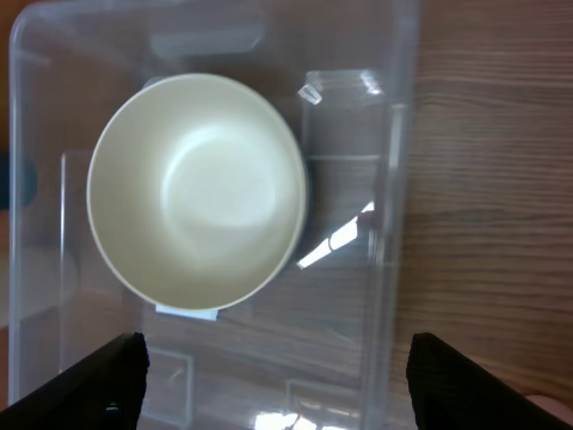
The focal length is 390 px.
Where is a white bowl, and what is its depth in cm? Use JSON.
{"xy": [196, 185], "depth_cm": 33.9}
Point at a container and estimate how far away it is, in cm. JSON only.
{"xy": [278, 366], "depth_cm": 36.4}
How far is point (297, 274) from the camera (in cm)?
35.4
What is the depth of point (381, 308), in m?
0.33
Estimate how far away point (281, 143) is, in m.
0.28
